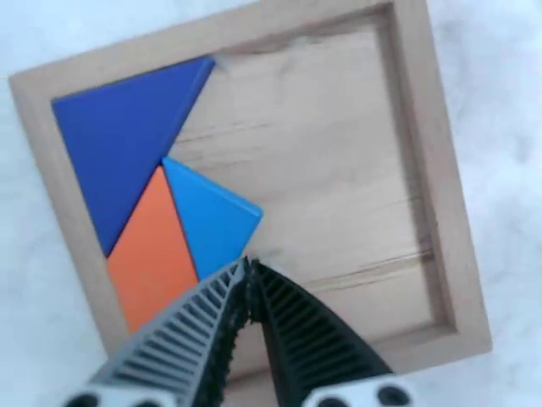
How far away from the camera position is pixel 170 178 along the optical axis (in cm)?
10.2

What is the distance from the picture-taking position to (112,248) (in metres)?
0.11

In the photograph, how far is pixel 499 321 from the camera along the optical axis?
12.2 centimetres

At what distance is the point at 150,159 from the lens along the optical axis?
101 millimetres

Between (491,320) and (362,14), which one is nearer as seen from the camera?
(362,14)

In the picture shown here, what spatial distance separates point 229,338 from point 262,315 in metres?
0.01

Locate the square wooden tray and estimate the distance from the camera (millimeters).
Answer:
(428,169), 108 millimeters

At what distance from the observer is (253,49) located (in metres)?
0.10

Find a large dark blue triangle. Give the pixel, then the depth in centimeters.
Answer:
(119, 139), 10.0 centimeters

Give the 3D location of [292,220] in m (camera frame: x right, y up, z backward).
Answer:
(0.009, -0.006, -0.113)

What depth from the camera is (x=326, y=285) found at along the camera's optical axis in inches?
4.61

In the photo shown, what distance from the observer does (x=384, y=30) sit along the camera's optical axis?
0.10 m

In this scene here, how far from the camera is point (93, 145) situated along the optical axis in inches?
3.95

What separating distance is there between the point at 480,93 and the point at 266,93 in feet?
0.19

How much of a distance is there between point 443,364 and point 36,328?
12.7cm

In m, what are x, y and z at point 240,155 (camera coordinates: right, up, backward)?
(-0.006, 0.012, -0.108)

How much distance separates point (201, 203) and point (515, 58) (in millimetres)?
94

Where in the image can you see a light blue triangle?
(212,220)

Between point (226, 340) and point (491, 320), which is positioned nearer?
point (226, 340)
